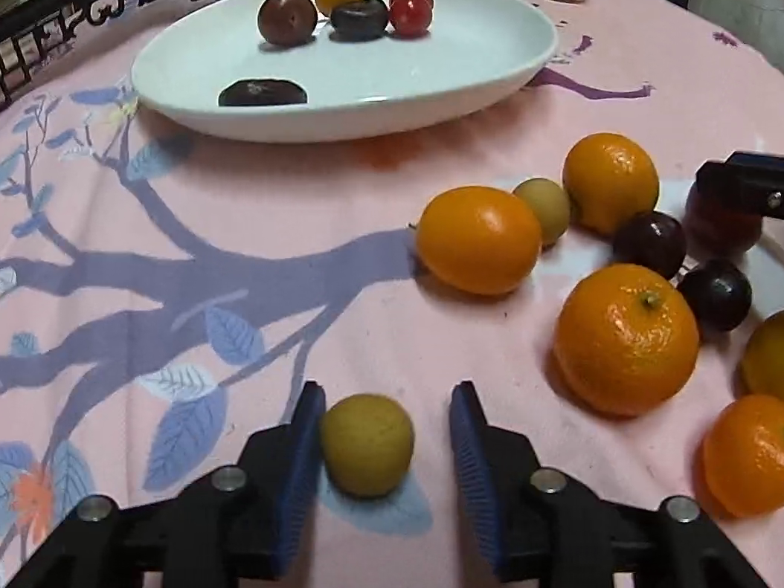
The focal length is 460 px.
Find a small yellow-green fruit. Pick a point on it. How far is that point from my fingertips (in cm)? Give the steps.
Where the fingertips would meet: at (386, 396), depth: about 13.1 cm
Small yellow-green fruit: at (367, 453), depth: about 10.4 cm
Forward = object depth - fingertip depth = 10.4 - 13.1 = -2.7 cm
Right of the fingertips: about -0.5 cm
Down from the fingertips: about 0.7 cm
Total distance = sqrt(forward^2 + right^2 + down^2) = sqrt((-2.7)^2 + (-0.5)^2 + 0.7^2) = 2.8 cm
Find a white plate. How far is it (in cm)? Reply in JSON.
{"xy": [461, 105], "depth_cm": 18.1}
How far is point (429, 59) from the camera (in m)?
0.26
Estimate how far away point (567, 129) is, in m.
0.22
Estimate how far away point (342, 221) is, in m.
0.17
